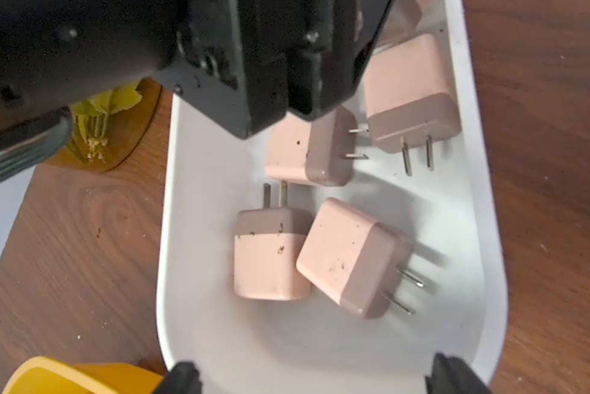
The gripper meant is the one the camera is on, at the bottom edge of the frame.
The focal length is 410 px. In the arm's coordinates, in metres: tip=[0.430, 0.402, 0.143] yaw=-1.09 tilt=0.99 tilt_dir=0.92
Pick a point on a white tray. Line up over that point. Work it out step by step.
White tray: pixel (310, 373)
Going straight down, the gripper lands at: (444, 363)
Offset right in the image ≈ -0.064 m
Offset up in the image ≈ -0.006 m
Image right, in the arm's axes = (cos(yaw), sin(yaw)) = (cos(-1.09), sin(-1.09)) = (0.462, -0.887)
Image up, in the arm's axes = (-sin(yaw), cos(yaw)) = (0.887, 0.462)
Move = offset right * image right + offset up * image up = -0.064 * (0.462, -0.887) + (-0.006) * (0.887, 0.462) = (-0.035, 0.054) m
Target = tip + move = (0.430, 0.402) + (-0.035, 0.054) = (0.395, 0.456) m
Distance to move = sqrt((-0.035)^2 + 0.054^2) = 0.064 m
Lined up before the move (within 0.02 m)? 0.064 >= 0.02, so no
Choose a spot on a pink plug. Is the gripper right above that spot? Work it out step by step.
Pink plug: pixel (354, 255)
Going straight down, the gripper lands at: (444, 363)
Offset right in the image ≈ -0.029 m
Offset up in the image ≈ 0.043 m
Image right, in the arm's axes = (cos(yaw), sin(yaw)) = (cos(-1.09), sin(-1.09)) = (0.462, -0.887)
Image up, in the arm's axes = (-sin(yaw), cos(yaw)) = (0.887, 0.462)
Move = offset right * image right + offset up * image up = -0.029 * (0.462, -0.887) + 0.043 * (0.887, 0.462) = (0.025, 0.046) m
Target = tip + move = (0.430, 0.402) + (0.025, 0.046) = (0.455, 0.448) m
Distance to move = sqrt(0.025^2 + 0.046^2) = 0.052 m
Lined up (within 0.02 m)? 0.052 >= 0.02, so no
